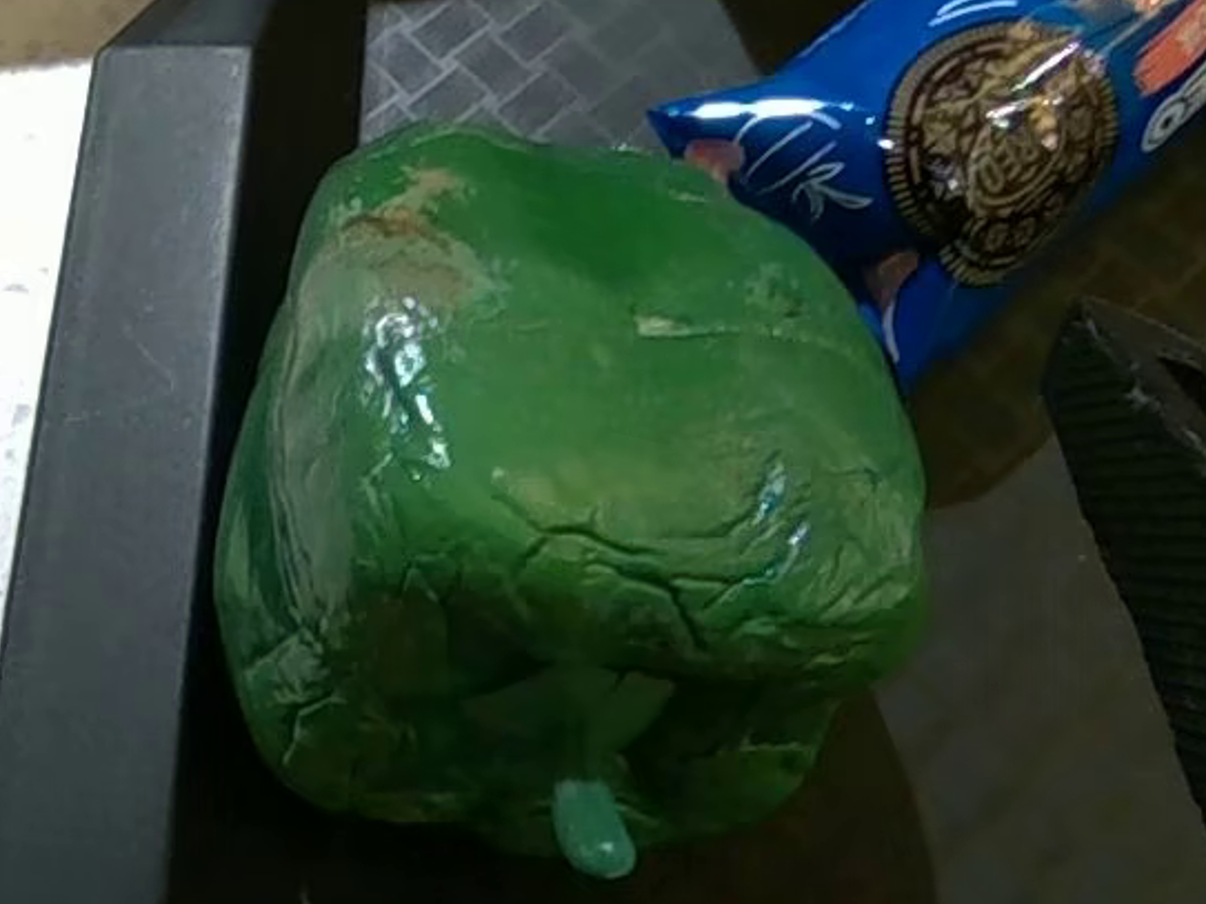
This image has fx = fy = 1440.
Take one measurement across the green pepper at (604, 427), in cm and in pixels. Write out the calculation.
Real size ≈ 8.7 cm
Edges: (503, 849), (670, 158)
Apparent size = √((670 - 503)² + (849 - 158)²) = 711 px
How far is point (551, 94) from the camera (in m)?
0.252
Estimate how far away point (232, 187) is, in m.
0.214
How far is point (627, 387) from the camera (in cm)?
15.1
